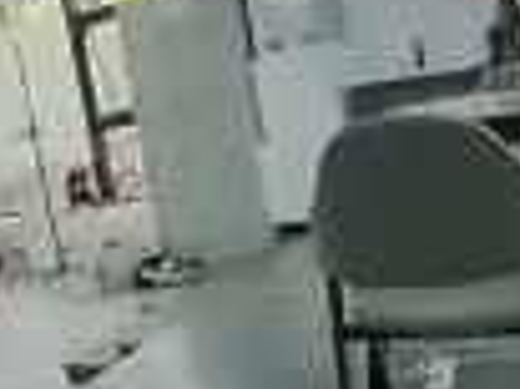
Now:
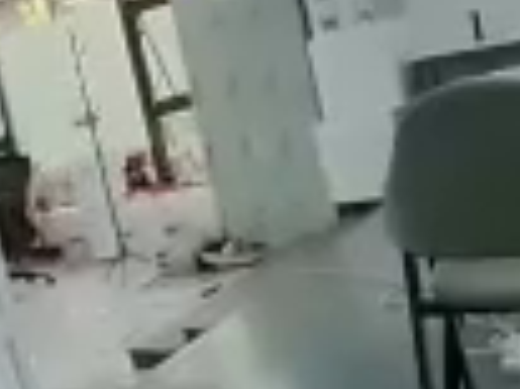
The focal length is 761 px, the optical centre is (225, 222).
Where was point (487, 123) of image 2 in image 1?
[405, 156]
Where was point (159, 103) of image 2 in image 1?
[102, 118]
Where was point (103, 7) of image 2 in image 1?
[50, 20]
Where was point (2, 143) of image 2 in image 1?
out of view
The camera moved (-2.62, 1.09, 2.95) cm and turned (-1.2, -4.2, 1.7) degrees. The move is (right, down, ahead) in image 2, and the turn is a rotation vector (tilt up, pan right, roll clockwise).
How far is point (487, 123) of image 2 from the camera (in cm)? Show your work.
Same point in image 1: (405, 156)
Lens distortion: too large to triangulate
Depth ≈ 104.7 cm
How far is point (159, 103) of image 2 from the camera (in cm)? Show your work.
Same point in image 1: (102, 118)
Lens distortion: small
Corrected for the turn = (102, 118) rotated by (1.2, 4.2, -1.7) degrees = (155, 106)
Disparity in x = 155 - 159 = -4 px, too small to triangulate
Depth ≈ 573.0 cm
